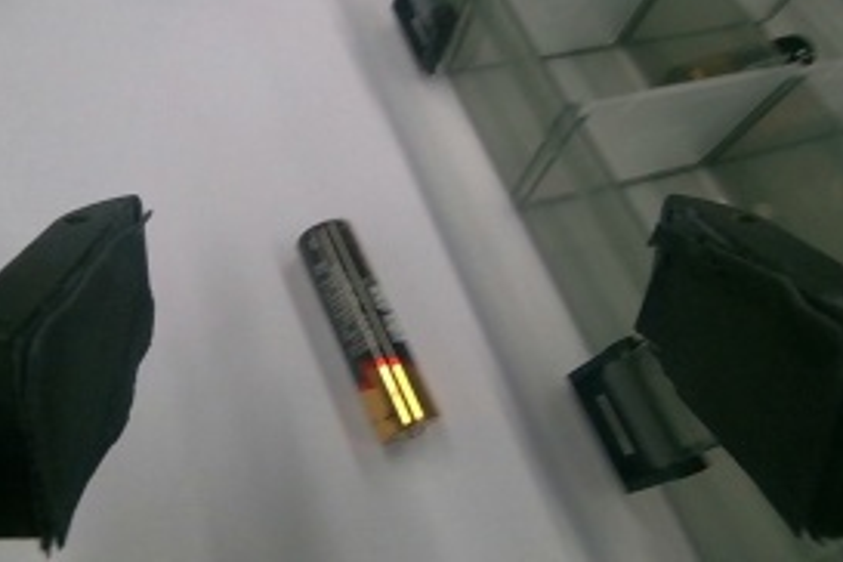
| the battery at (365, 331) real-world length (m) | 0.049 |
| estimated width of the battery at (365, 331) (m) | 0.013 |
